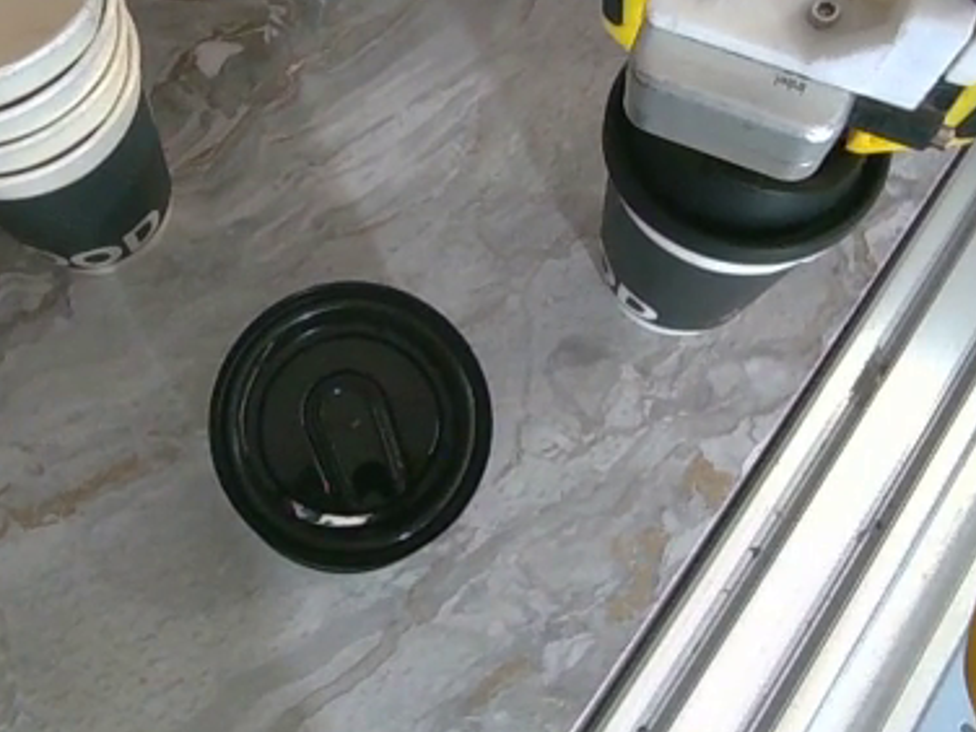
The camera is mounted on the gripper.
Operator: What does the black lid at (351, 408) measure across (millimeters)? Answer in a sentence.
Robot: To fit around the black lid at (351, 408), the fingers should spread 89mm.
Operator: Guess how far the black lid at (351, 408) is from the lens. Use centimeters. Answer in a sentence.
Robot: The black lid at (351, 408) lies at roughly 33.9cm from the camera.
